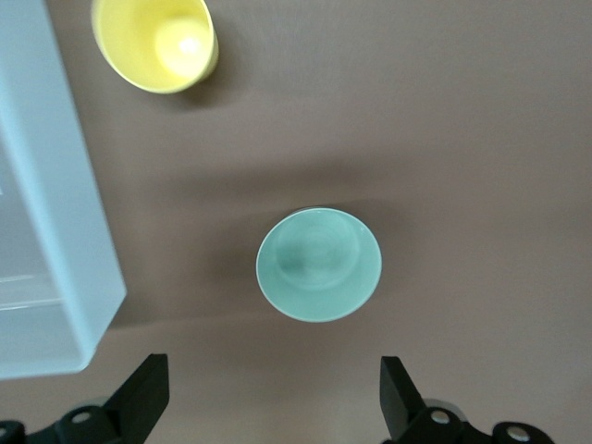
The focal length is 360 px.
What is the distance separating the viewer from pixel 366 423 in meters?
0.471

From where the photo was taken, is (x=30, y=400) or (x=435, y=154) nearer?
(x=435, y=154)

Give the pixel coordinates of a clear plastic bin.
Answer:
(56, 232)

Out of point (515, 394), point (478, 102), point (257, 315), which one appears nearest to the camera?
point (478, 102)

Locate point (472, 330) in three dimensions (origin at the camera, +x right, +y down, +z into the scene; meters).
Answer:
(0.209, 0.126, 0.429)

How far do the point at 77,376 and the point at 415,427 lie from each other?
18.00 inches

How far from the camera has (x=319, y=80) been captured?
324mm

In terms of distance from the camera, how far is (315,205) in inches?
14.41

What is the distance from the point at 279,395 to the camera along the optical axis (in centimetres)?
44.8

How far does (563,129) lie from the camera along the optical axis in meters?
0.350

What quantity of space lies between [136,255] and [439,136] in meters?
0.330

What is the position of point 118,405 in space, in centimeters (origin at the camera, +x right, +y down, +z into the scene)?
(-5.8, 5.7, 11.4)

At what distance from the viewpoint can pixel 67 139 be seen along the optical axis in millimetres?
306

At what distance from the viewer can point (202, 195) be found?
0.356 m

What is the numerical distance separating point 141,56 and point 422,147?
0.867ft

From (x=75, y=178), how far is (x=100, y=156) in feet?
0.124

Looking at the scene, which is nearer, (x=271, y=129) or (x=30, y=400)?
(x=271, y=129)

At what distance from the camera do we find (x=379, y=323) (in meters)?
0.419
